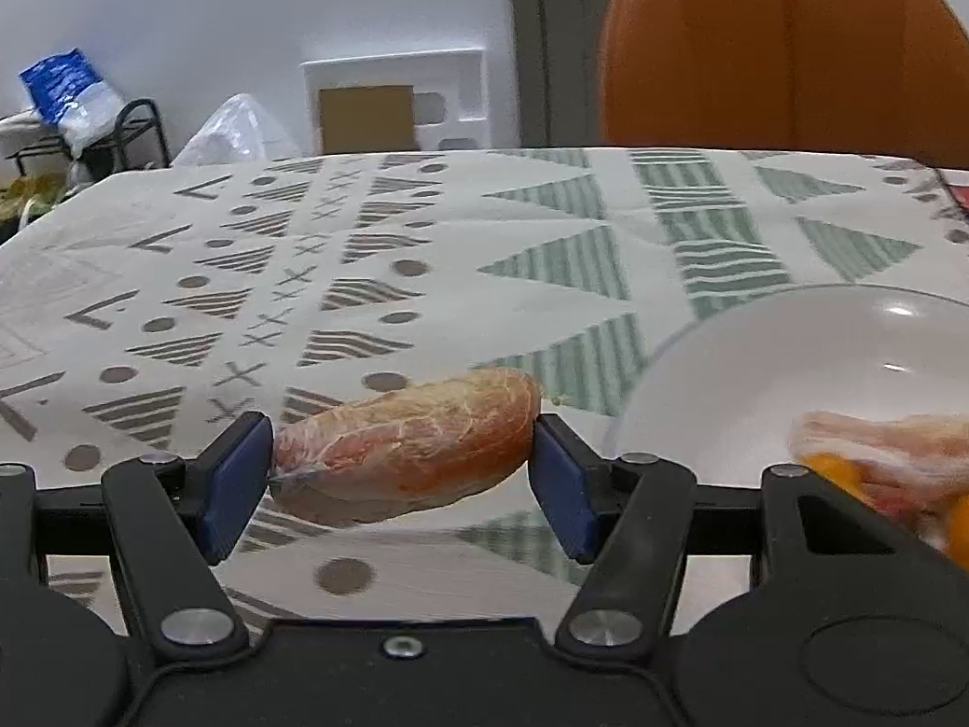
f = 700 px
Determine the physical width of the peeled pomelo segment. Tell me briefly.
Edge to edge, the peeled pomelo segment spans 2.5 cm.

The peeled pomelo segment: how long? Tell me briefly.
In real life, the peeled pomelo segment is about 5.2 cm long.

